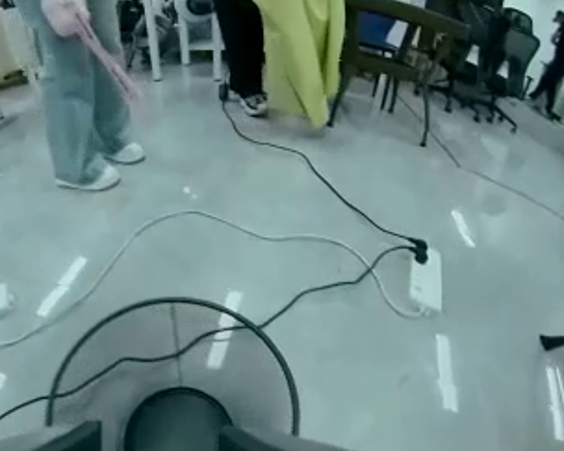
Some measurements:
Input: please estimate depth for the spot at column 143, row 73
I need it in inches.
Output: 93.4
Input: Estimate how far from the lens the spot at column 377, row 151 is. I need it in inches.
Output: 53.8
Input: Which is the closer of the two, the spot at column 166, row 149 or the spot at column 136, row 80?
Output: spot at column 166, row 149
Input: More than 20 in between the camera and the spot at column 104, row 149? True or false?
Output: true
Input: Guess how far the spot at column 115, row 244 is from the lens. I need it in inches.
Output: 25.6
Input: Depth reading at the spot at column 323, row 169? I need it in inches.
Output: 44.2
